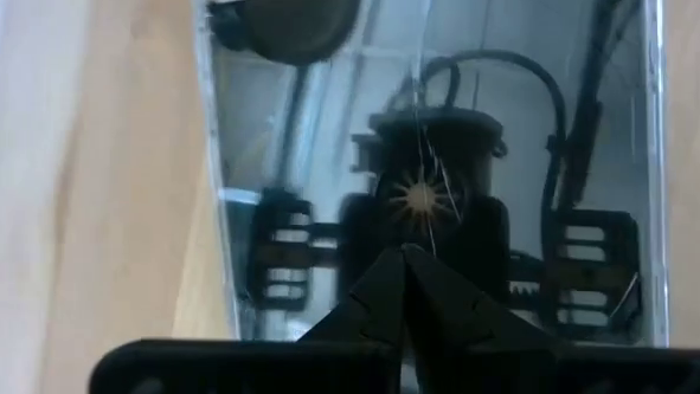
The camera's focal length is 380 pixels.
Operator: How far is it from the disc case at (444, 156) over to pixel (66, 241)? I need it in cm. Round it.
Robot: The disc case at (444, 156) and pixel (66, 241) are 14 cm apart.
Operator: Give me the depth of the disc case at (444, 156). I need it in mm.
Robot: The disc case at (444, 156) has a depth from the camera of 117 mm.
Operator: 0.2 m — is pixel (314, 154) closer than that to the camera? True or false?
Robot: True
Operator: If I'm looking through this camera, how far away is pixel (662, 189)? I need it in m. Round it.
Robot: The camera sees pixel (662, 189) at a depth of 0.11 m.
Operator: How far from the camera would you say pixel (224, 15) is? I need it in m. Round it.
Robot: The range from the camera to pixel (224, 15) is 0.12 m.
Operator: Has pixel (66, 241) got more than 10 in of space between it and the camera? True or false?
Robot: False
